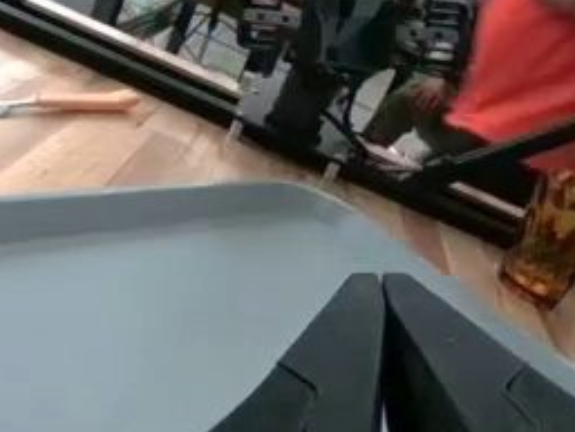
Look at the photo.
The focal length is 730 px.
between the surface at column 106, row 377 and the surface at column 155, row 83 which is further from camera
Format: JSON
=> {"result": "surface at column 155, row 83"}
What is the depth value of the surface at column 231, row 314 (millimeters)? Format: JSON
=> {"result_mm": 453}
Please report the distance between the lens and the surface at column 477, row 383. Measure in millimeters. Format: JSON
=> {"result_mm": 70}
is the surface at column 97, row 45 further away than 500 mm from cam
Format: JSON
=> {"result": true}
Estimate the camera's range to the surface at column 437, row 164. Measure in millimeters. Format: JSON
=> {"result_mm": 765}
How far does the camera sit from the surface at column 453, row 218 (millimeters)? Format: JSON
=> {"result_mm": 779}
